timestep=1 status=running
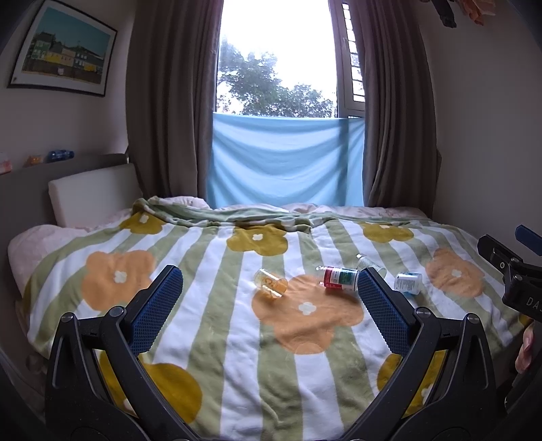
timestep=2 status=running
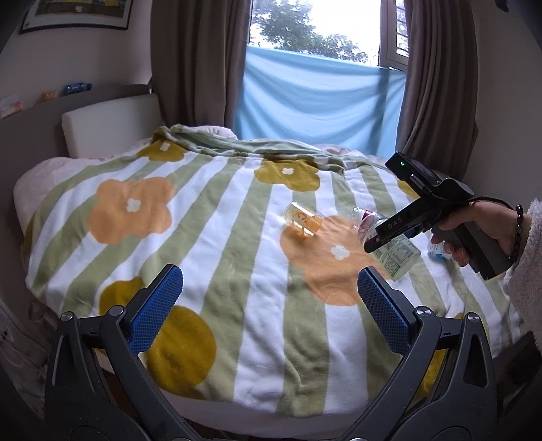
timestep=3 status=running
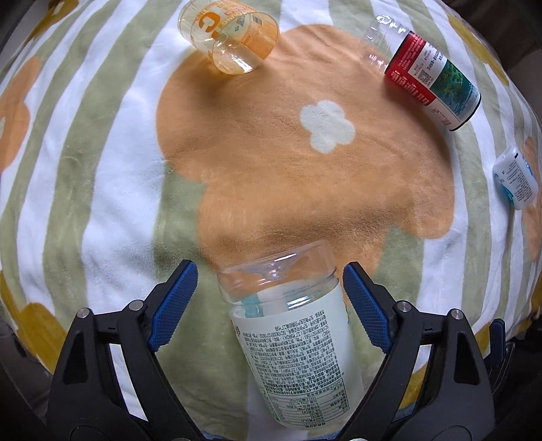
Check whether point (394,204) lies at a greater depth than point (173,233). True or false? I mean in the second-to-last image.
True
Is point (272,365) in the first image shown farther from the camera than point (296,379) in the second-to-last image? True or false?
True
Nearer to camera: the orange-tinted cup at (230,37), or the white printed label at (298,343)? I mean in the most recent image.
white printed label
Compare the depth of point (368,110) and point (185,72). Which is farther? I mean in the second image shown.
point (368,110)
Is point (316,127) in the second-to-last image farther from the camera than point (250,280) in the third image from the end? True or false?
True
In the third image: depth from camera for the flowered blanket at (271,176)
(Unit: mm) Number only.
139
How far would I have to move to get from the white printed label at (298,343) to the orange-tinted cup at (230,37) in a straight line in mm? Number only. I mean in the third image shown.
196
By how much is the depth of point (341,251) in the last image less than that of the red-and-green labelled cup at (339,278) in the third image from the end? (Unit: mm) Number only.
380
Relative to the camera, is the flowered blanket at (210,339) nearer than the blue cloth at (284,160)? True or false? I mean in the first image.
True
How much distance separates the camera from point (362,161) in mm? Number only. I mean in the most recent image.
143
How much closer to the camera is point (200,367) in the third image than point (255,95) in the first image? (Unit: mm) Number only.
1168
